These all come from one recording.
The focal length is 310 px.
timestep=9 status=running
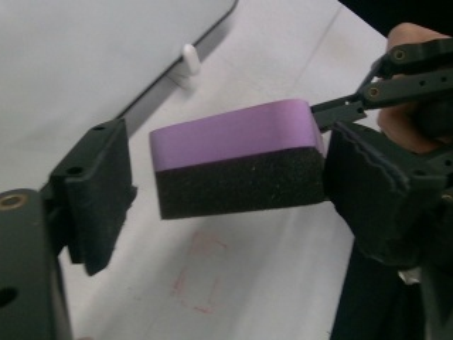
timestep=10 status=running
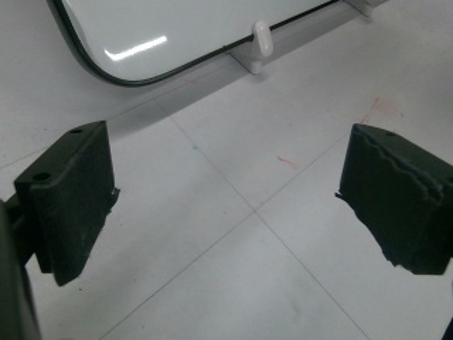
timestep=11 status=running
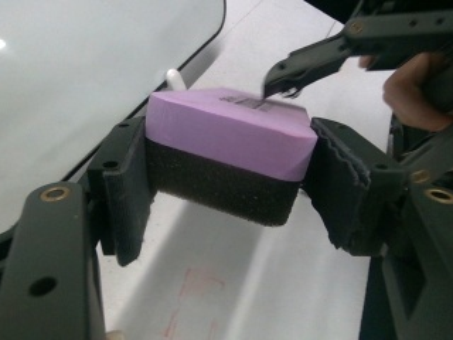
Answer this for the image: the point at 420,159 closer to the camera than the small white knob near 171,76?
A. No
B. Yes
B. Yes
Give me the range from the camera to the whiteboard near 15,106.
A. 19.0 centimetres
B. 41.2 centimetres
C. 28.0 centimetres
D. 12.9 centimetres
D. 12.9 centimetres
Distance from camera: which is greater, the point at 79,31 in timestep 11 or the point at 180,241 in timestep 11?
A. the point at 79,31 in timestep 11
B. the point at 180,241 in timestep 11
B. the point at 180,241 in timestep 11
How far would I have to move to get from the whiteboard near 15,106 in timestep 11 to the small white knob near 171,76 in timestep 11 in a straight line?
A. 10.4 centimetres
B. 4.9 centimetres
A. 10.4 centimetres
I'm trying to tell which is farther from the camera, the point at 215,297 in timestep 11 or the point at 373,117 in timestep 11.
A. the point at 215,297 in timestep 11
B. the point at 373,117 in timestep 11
B. the point at 373,117 in timestep 11
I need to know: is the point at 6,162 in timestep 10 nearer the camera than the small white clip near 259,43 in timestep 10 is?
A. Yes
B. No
A. Yes
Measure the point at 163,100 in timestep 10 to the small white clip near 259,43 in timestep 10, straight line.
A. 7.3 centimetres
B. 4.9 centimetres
A. 7.3 centimetres
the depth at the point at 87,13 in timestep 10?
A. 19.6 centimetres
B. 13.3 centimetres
B. 13.3 centimetres
